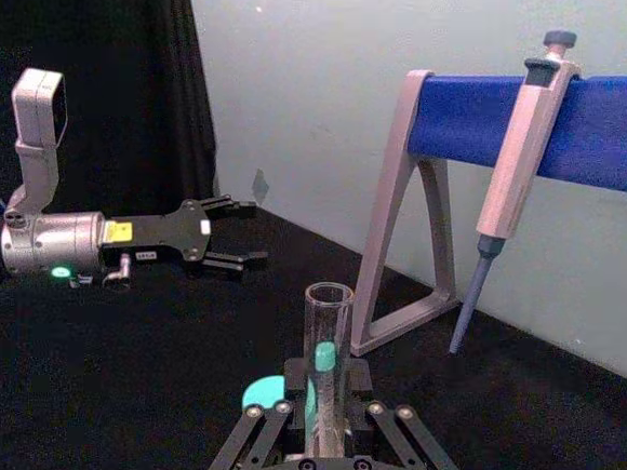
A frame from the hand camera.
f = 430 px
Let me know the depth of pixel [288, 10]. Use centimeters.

66.7 centimeters.

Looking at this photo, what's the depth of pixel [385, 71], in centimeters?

54.8 centimeters from the camera.

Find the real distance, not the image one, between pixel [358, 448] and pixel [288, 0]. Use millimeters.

Around 684 millimeters, point to point.

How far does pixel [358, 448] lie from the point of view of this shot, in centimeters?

Depth: 13.5 centimeters.

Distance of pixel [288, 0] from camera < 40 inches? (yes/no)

yes

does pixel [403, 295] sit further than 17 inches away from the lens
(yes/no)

yes

